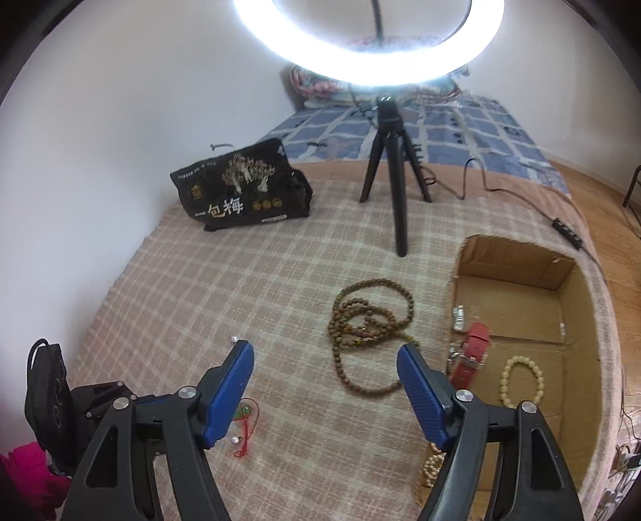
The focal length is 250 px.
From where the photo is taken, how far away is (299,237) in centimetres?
37.6

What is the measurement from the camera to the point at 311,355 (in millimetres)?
256

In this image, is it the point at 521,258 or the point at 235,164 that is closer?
the point at 521,258

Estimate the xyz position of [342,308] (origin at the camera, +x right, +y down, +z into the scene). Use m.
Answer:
(0.022, 0.034, 0.277)

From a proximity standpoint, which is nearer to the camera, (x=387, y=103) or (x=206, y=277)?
(x=387, y=103)

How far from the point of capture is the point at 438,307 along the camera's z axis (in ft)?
0.834

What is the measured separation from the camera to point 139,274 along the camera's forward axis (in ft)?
1.409

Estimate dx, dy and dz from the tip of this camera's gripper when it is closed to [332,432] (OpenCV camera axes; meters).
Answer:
(0.009, 0.110, 0.073)

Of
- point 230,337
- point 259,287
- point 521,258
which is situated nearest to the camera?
point 521,258

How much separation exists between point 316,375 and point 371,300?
0.105m

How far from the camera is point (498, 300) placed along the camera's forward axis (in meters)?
0.230

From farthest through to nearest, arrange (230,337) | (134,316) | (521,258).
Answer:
(134,316)
(230,337)
(521,258)

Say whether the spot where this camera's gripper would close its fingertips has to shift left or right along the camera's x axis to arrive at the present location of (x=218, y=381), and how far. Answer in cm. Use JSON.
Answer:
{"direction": "left", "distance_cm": 4.0}

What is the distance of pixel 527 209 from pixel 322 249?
370mm

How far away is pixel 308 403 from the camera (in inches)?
8.82

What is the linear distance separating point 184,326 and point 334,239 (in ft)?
0.847

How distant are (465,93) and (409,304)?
1.399 meters

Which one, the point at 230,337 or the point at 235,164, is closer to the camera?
the point at 230,337

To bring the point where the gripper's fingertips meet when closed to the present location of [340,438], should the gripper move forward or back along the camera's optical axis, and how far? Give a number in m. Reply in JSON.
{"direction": "forward", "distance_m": 0.068}

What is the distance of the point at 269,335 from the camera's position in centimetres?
28.2

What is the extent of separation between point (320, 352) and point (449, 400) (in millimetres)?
196

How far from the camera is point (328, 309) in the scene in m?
0.288

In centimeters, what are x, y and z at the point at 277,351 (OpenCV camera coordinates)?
(-5.1, 8.2, 26.7)

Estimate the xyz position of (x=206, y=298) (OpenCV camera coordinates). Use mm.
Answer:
(-174, 30, 342)

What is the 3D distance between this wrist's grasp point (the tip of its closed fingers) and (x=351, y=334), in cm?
13.6

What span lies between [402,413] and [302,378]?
0.354 ft

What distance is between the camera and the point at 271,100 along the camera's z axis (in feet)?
2.684
